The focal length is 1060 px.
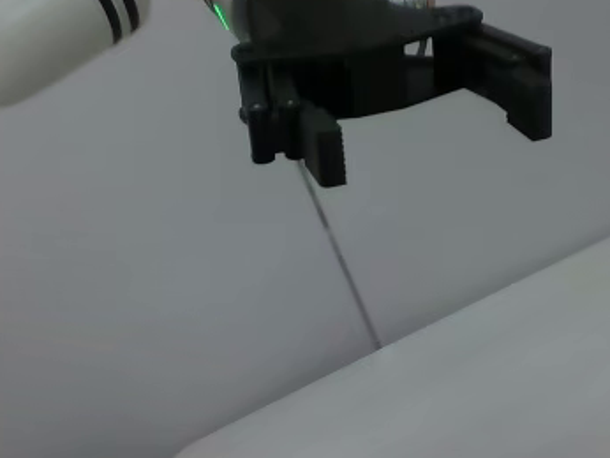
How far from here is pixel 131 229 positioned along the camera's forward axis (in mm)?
867

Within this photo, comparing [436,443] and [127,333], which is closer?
[436,443]

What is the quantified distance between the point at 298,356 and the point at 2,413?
0.782 feet

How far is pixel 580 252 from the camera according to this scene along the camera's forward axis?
3.078ft

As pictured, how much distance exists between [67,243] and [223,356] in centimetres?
15.6

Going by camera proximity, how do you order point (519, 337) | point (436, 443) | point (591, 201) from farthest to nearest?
point (591, 201), point (519, 337), point (436, 443)

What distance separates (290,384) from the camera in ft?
2.983

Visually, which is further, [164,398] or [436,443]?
[164,398]

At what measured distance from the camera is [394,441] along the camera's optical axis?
0.725 meters

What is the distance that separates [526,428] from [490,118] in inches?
13.13

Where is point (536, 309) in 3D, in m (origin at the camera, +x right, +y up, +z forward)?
(0.186, -0.064, 0.854)

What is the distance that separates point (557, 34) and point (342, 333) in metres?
0.318

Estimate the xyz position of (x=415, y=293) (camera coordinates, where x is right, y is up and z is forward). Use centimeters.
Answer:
(9.5, -5.5, 91.8)

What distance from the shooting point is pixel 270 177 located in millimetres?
881

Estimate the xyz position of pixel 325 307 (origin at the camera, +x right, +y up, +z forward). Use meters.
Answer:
(0.017, -0.066, 0.906)

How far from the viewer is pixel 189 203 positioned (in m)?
0.872

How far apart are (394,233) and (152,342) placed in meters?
0.219

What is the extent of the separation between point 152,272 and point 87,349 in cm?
8.0

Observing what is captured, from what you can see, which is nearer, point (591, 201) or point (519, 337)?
point (519, 337)

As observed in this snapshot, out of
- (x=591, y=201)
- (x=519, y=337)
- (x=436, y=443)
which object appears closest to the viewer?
(x=436, y=443)

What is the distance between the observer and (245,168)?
34.48 inches

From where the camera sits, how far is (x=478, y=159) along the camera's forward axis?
911 millimetres

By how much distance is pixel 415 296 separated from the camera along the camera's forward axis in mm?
918
